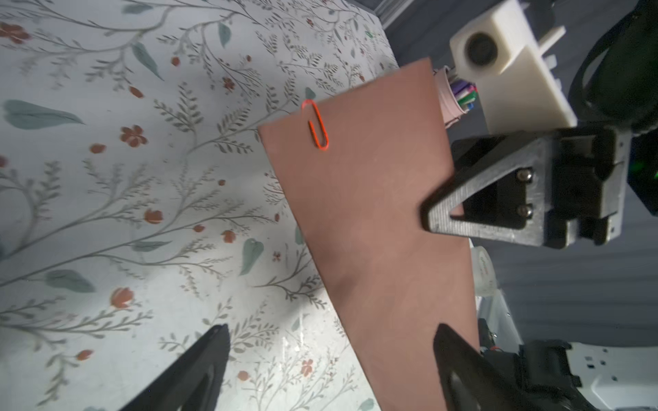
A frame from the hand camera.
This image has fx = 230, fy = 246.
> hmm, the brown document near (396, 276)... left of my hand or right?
I'd say right.
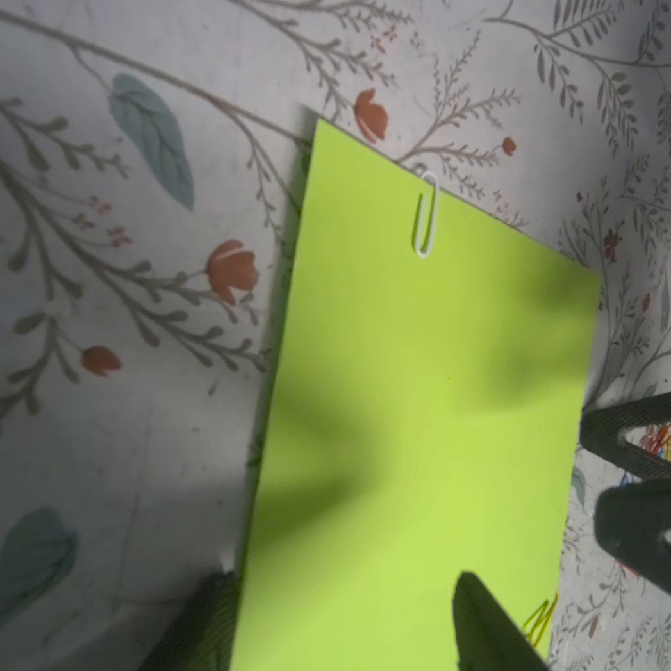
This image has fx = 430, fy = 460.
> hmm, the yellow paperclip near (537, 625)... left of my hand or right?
I'd say right.
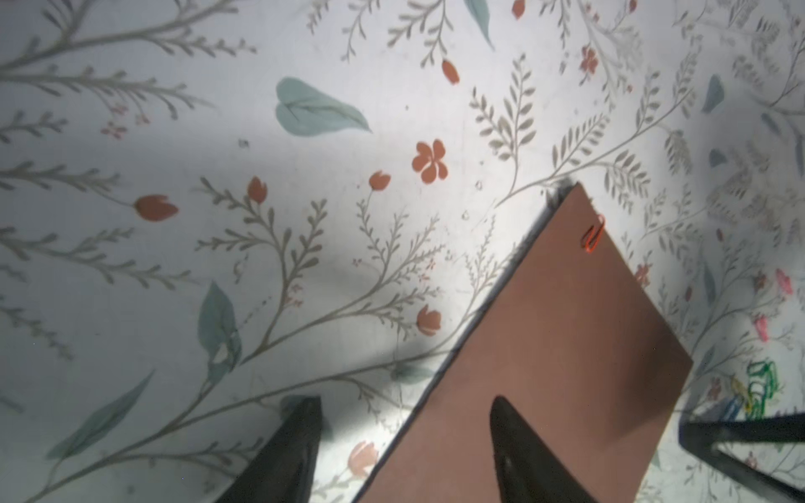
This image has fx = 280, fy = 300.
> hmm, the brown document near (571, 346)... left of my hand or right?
I'd say right.
